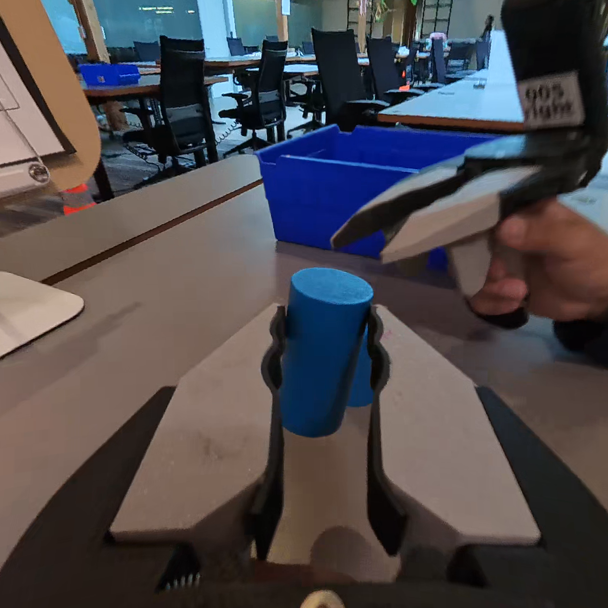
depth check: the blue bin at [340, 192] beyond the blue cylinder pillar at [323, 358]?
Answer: Yes.
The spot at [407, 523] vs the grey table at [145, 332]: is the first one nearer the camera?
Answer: Yes.
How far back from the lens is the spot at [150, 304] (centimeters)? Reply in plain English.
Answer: The spot at [150, 304] sits 38.4cm from the camera.
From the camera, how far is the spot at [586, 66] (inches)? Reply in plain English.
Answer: From the lens, the spot at [586, 66] is about 8.6in away.
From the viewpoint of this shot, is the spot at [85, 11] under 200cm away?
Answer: No.
